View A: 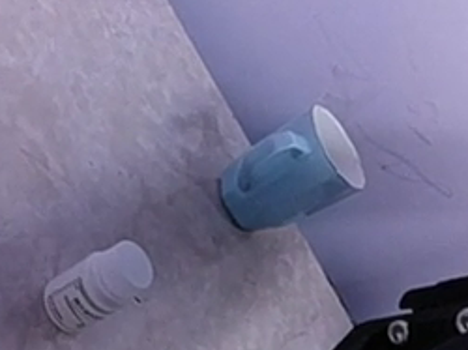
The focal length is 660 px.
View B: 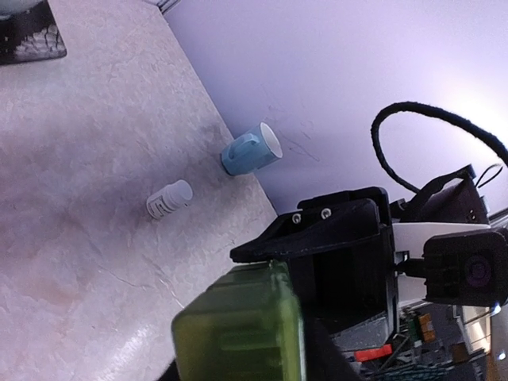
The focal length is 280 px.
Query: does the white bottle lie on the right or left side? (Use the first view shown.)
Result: left
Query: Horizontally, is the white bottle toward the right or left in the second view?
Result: left
